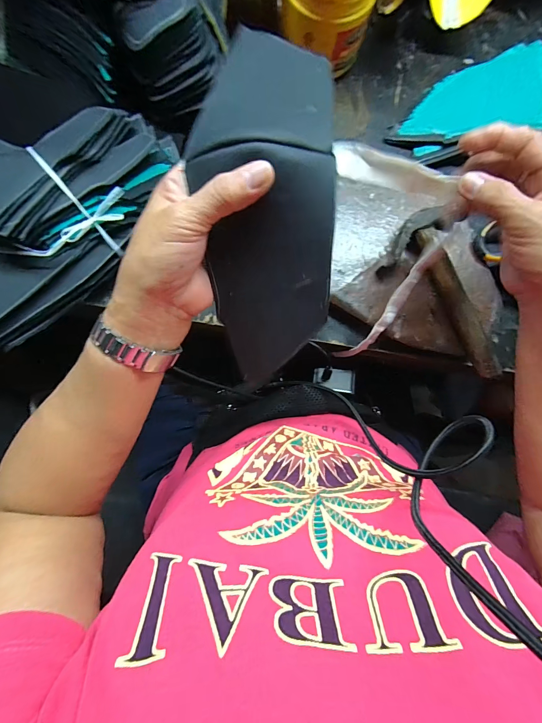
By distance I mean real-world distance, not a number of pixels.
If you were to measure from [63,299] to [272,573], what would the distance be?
308mm

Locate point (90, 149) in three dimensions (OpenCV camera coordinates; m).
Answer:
(-0.166, -0.194, 0.300)

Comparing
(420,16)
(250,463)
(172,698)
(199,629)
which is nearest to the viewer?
(172,698)

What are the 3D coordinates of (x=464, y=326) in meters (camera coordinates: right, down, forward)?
(0.199, -0.036, 0.335)

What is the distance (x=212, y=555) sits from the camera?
0.190 metres

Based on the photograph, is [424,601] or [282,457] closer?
[424,601]

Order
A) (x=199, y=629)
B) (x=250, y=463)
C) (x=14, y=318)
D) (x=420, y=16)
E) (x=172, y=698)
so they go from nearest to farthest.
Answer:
1. (x=172, y=698)
2. (x=199, y=629)
3. (x=250, y=463)
4. (x=14, y=318)
5. (x=420, y=16)

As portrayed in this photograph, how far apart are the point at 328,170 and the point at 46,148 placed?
26.9cm

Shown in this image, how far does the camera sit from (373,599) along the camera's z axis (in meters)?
0.172

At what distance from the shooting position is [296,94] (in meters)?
0.217

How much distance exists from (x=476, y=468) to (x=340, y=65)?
0.657 meters

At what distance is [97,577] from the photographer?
246 millimetres

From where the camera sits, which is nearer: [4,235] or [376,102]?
[4,235]

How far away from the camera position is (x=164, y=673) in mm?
145

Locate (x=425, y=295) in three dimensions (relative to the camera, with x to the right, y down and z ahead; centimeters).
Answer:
(16.7, -7.1, 35.3)

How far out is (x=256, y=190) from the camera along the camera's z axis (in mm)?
189

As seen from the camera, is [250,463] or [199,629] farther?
[250,463]

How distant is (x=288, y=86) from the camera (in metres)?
0.222

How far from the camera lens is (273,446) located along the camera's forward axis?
281 mm

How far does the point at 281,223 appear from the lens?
21.1 cm

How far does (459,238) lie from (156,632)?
43.3cm

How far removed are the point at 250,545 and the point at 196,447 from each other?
22.1cm

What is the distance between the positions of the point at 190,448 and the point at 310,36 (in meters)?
0.465
